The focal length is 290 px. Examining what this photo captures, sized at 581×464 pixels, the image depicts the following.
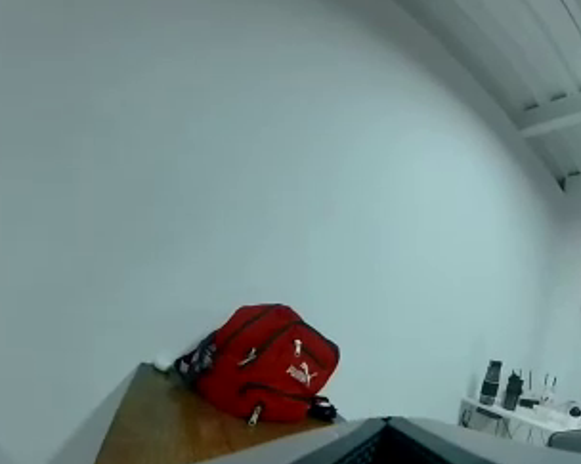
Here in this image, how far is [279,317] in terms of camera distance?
2.664 ft

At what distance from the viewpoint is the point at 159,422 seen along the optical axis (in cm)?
50.4

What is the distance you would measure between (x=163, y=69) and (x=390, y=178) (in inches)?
37.65

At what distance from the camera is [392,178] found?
121.5 centimetres

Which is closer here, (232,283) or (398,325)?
(232,283)

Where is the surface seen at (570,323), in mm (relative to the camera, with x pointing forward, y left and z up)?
(1487, -2154, -655)

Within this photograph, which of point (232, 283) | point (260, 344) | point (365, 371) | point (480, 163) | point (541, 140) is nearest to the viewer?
point (260, 344)

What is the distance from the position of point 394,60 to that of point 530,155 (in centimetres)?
142.3

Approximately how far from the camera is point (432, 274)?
1.228 meters

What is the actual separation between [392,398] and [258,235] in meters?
0.895

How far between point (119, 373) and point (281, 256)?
636 mm

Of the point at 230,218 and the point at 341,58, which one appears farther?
the point at 341,58

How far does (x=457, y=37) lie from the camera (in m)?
1.527

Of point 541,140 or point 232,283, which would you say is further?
point 541,140

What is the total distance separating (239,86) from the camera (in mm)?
1043

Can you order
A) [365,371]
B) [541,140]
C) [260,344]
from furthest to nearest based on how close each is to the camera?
[541,140] → [365,371] → [260,344]

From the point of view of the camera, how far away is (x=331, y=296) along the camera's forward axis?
1.049m

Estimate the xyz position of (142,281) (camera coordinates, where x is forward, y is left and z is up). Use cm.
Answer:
(86.6, 45.0, -13.5)

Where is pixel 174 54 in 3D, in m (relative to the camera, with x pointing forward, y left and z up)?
(0.982, 0.423, 0.619)

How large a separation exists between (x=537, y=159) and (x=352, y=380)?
230.1 centimetres

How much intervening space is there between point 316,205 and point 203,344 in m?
0.608

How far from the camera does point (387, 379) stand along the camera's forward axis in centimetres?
107.7

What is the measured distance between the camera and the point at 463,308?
1.282 m
